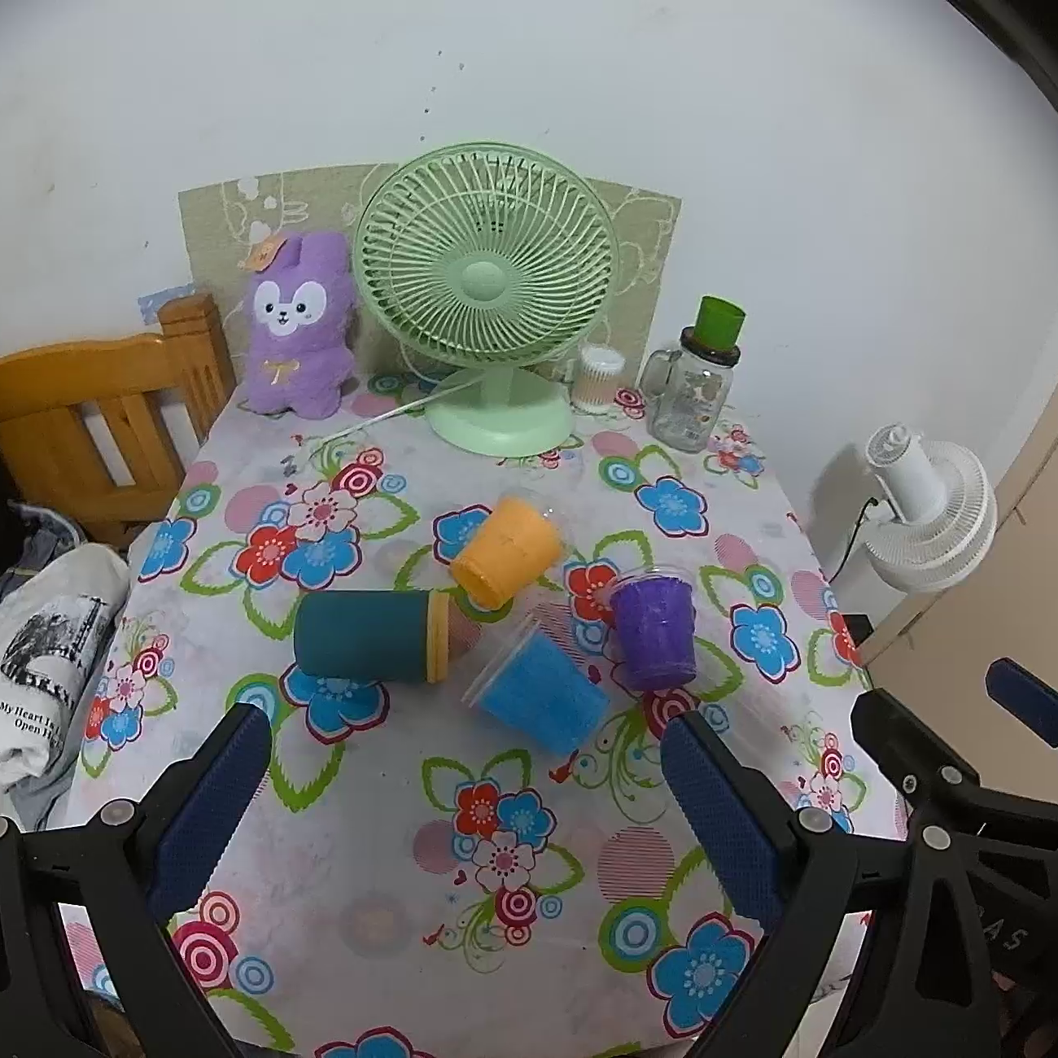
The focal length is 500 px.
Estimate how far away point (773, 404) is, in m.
0.659
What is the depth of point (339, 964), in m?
0.236
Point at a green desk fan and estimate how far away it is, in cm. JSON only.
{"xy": [487, 294], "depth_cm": 35.1}
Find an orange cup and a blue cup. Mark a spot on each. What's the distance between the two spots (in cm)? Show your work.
Orange cup: pixel (508, 552), depth ≈ 38.1 cm
Blue cup: pixel (538, 701), depth ≈ 30.5 cm
Offset across the image ≈ 9.6 cm
Depth offset = 38.1 - 30.5 = 7.6 cm
Total distance = √(offset across the image² + depth offset²) = √(9.6² + 7.6²) = 12.2 cm
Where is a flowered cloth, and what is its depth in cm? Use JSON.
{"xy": [378, 815], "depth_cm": 30.6}
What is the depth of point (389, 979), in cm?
23.3
